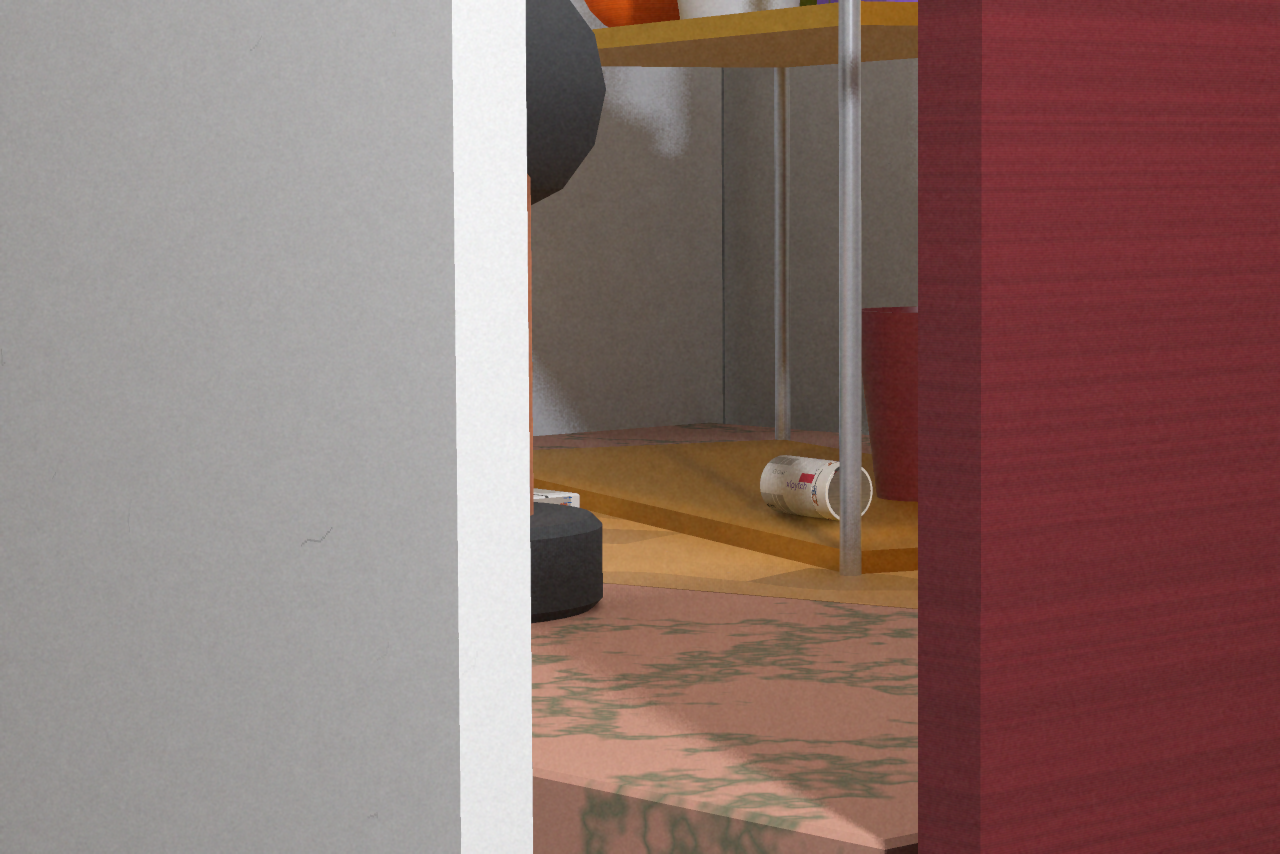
**Please determine how far apart the battery at <807, 487> and the point at <461, 178> are. Use centimeters.**
Roughly 76 cm.

**Depth estimate for the battery at <807, 487>, please. Use centimeters.**
Roughly 143 cm.

**Checking: how far is the point at <933, 450> from my camera right now? Use centimeters.**
Roughly 76 cm.

**How far into the scene is the point at <903, 490>, counting from the camera? Use centimeters.**
Roughly 152 cm.

**is the camera less than 300 cm away from the point at <873, 361>
(yes/no)**
Yes.

